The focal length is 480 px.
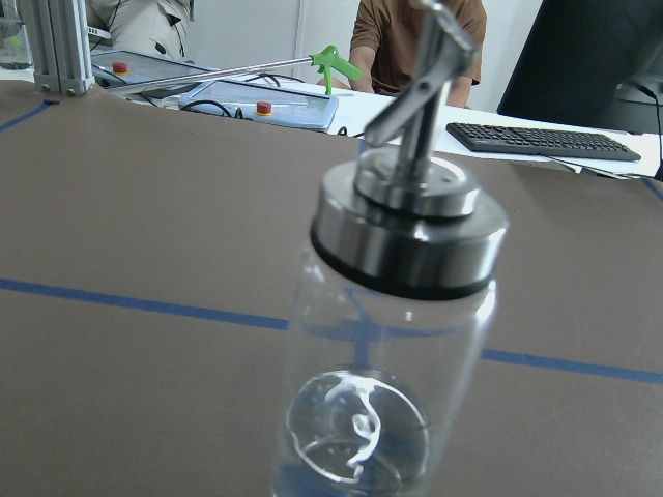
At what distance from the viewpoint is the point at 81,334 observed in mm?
289

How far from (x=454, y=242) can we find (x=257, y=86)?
106.1cm

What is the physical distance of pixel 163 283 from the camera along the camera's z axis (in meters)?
0.343

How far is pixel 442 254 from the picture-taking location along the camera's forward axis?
0.368 feet

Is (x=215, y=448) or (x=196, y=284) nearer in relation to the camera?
(x=215, y=448)

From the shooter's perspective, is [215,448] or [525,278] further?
[525,278]

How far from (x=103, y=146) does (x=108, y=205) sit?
0.137 meters

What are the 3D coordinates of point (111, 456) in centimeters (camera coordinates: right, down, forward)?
(-10.5, 10.0, 22.7)

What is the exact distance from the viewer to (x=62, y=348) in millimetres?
279

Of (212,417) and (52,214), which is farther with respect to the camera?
(52,214)

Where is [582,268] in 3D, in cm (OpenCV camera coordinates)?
(23.5, 2.1, 45.0)

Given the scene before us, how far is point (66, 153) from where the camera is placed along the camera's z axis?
1.629ft

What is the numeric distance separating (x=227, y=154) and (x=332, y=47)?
0.730 m

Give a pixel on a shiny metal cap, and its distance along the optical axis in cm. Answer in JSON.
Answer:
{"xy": [409, 234], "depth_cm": 11.1}

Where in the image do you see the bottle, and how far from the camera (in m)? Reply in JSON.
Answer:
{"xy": [383, 353], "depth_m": 0.128}

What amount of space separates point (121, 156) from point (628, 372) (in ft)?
1.640

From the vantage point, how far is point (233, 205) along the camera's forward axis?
1.491 feet

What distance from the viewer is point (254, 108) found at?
0.944 m

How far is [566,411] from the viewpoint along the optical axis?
295mm
